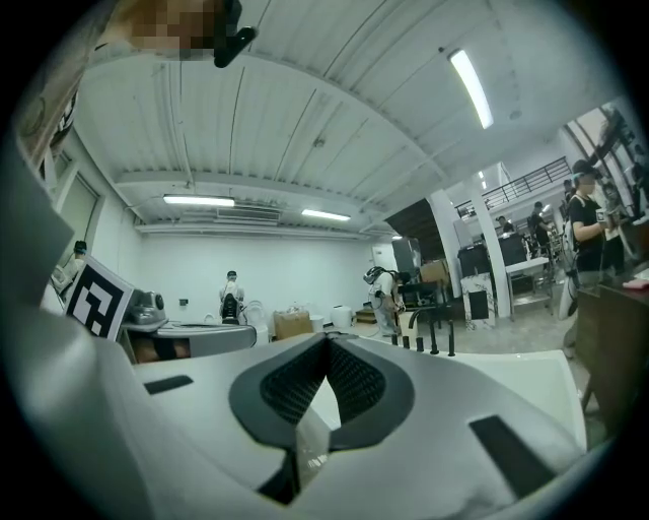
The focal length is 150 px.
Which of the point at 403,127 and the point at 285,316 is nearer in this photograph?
the point at 403,127

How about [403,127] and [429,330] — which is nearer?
[403,127]

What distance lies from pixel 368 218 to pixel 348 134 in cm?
283.0

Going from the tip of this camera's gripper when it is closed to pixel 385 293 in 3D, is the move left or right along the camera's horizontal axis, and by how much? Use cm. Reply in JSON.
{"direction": "right", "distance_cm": 102.0}

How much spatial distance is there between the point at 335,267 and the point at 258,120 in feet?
12.606

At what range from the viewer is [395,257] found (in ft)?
12.468

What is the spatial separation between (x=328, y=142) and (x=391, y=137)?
36.01 inches

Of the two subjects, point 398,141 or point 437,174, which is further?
point 437,174

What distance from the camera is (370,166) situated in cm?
230.5

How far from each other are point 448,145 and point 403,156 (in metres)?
0.745

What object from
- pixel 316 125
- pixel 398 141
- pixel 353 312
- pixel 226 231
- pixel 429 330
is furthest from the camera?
pixel 353 312

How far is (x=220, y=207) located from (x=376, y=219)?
12.115 feet

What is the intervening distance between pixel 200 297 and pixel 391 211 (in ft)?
15.838

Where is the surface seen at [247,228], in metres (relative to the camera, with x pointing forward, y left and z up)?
(3.018, 1.678, 0.613)

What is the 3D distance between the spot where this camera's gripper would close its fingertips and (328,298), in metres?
4.174

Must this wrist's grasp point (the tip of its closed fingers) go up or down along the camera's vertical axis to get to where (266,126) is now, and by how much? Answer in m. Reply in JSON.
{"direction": "up", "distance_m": 1.569}

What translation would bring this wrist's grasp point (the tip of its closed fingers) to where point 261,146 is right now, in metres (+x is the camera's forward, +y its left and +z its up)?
(1.546, 0.848, 1.487)

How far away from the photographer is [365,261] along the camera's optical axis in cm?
520.6

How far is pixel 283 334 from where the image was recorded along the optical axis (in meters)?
2.593

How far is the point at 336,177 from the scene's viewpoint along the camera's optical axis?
250.7cm

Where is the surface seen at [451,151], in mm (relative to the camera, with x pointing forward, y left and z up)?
(1905, -2181, 1833)

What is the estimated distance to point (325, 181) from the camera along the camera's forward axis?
256.7cm

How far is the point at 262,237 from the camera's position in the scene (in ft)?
11.848

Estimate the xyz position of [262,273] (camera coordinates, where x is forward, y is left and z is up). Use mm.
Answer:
(3423, 1518, -397)

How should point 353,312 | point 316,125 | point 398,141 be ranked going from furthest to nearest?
1. point 353,312
2. point 398,141
3. point 316,125

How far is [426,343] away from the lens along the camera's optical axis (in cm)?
182.5

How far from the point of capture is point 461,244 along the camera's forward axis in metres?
3.415
